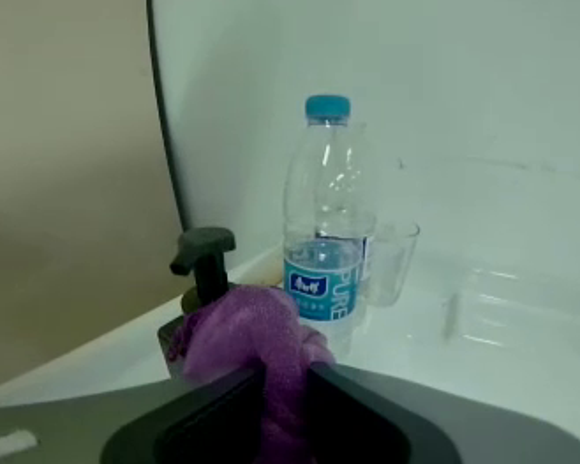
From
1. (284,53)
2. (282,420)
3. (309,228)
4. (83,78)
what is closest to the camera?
(282,420)

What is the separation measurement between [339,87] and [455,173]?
20.2 cm

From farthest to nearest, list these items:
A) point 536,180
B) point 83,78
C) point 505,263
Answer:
1. point 83,78
2. point 505,263
3. point 536,180

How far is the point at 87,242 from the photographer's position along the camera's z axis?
47.4cm

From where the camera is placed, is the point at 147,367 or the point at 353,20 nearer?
the point at 147,367

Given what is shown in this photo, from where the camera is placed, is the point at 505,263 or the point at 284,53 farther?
the point at 284,53

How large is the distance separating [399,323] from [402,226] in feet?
0.453

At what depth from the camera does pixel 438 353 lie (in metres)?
0.244

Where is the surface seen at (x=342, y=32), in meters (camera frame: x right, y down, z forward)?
(0.074, -0.286, 0.327)

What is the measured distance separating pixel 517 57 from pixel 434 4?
0.398 feet

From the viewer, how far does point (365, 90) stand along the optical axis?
13.27 inches

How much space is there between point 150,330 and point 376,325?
24.9 cm

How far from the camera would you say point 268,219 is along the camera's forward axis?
49.9 cm

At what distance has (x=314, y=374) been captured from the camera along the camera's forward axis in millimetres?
92

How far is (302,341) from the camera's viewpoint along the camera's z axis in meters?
0.104

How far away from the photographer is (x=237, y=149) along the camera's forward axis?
49.9 centimetres

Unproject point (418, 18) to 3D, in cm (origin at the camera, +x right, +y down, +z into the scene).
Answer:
(16.2, -27.4, 26.7)

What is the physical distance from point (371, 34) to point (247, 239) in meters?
0.420

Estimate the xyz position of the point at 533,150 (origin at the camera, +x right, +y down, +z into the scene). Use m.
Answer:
(0.285, -0.097, 0.239)

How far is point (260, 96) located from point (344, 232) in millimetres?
343

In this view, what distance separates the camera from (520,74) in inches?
8.76

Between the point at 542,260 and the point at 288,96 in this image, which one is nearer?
the point at 542,260

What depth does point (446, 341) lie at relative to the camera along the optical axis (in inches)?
9.96
